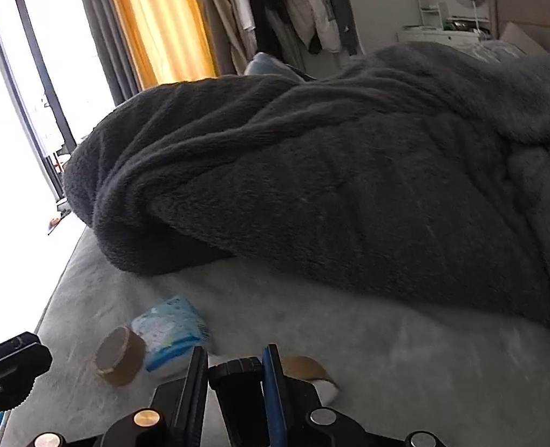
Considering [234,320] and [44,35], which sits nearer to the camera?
[234,320]

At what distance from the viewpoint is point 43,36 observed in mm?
1621

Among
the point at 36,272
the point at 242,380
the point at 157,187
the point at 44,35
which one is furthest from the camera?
the point at 44,35

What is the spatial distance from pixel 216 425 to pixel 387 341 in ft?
0.462

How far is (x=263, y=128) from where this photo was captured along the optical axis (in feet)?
0.972

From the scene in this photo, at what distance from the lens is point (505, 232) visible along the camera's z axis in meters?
0.221

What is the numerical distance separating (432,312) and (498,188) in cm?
13.7

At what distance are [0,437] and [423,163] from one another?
1.511ft

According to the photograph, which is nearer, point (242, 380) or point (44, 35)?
point (242, 380)

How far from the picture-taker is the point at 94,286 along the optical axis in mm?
360

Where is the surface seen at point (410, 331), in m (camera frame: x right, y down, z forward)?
(0.110, 0.082, 0.239)

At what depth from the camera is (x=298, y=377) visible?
0.563 ft

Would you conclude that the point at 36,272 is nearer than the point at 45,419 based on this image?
No

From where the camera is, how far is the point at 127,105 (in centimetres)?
38.5

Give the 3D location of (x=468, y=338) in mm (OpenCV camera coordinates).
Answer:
(156, 83, 218)

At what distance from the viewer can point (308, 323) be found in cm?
26.8

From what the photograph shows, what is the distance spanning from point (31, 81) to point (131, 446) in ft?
8.510

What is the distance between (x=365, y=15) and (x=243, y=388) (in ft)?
8.144

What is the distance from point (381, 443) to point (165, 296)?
0.969 ft

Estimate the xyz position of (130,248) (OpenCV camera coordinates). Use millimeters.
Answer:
(-153, 24, 327)

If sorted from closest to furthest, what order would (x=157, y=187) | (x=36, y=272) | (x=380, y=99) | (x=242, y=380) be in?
(x=242, y=380) → (x=157, y=187) → (x=380, y=99) → (x=36, y=272)

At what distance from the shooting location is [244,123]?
0.344 metres

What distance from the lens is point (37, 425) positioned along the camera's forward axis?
0.597ft
